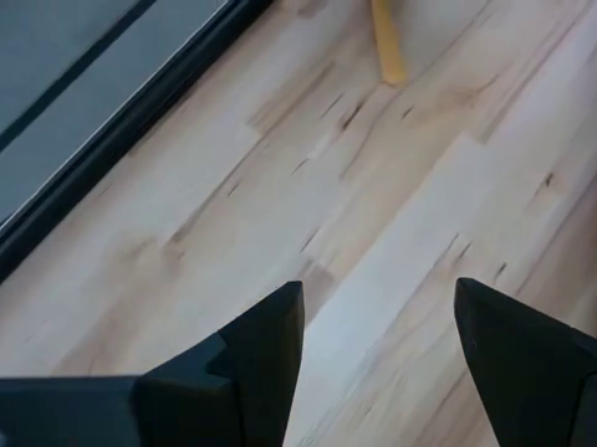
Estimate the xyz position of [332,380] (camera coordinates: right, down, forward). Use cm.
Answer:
(2.3, 10.5, 26.5)

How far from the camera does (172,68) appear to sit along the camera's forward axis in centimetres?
37.7

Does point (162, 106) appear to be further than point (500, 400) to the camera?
Yes

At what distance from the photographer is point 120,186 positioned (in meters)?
0.37

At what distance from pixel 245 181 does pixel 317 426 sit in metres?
0.19

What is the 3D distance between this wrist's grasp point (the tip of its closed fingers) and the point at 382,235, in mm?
187

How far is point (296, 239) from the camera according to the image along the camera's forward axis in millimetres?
307

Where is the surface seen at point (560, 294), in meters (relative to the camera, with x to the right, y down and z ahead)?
(0.170, 0.047, 0.244)

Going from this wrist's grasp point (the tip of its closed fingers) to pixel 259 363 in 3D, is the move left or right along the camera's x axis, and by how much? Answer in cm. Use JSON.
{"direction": "left", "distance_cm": 2.8}

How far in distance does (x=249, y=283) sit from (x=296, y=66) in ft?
0.65

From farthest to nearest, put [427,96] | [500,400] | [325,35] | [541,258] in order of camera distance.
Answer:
1. [325,35]
2. [427,96]
3. [541,258]
4. [500,400]

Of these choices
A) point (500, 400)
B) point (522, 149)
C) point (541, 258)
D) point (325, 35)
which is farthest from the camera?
point (325, 35)

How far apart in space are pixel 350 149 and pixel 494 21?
16.9 centimetres

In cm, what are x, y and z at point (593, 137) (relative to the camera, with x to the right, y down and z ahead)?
(21.6, -6.4, 27.2)

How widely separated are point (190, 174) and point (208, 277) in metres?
0.09

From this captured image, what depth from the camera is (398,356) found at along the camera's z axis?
25.9 centimetres

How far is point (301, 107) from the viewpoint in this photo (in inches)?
13.68

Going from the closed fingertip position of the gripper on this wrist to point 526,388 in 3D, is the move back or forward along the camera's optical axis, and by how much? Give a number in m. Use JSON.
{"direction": "back", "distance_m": 0.040}

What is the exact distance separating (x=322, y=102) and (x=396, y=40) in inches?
3.41

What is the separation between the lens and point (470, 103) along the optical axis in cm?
30.7

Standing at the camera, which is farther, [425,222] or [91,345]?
[91,345]

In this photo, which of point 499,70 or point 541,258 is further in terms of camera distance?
point 499,70

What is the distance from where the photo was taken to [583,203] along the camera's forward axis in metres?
0.26

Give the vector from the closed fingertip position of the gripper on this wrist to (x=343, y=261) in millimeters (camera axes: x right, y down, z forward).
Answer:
(12, 7, 183)

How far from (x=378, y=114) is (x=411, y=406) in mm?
220

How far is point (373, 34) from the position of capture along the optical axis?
1.162ft

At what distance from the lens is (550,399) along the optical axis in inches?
2.39
